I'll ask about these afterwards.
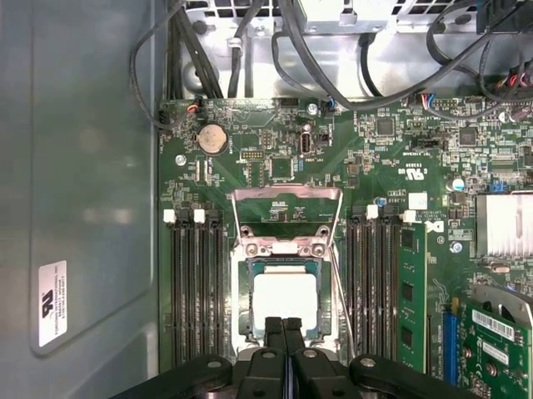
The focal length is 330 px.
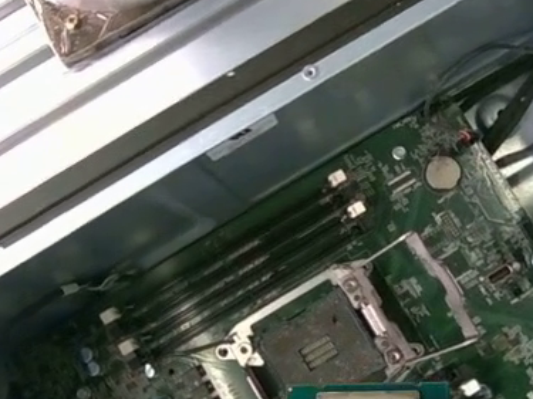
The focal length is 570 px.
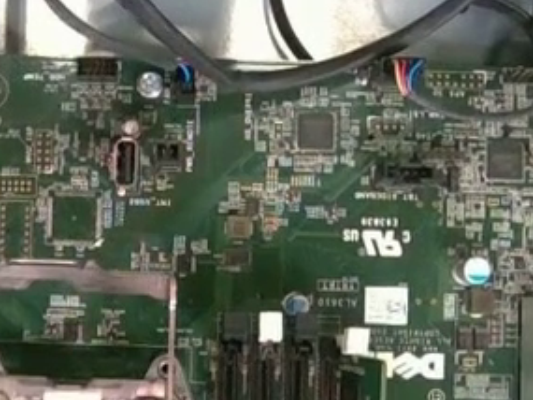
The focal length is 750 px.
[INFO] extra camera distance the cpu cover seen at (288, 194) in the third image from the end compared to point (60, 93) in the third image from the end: 10 centimetres
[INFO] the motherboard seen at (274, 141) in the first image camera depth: 24 centimetres
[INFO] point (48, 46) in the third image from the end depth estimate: 12 centimetres
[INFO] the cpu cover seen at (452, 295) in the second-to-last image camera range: 31 centimetres
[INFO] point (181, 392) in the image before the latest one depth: 32 centimetres
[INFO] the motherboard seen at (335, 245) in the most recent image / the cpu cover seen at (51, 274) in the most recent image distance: 9 centimetres
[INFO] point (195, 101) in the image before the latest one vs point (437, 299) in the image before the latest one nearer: point (195, 101) in the image before the latest one
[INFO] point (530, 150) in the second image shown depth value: 33 centimetres
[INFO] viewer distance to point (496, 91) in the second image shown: 34 centimetres
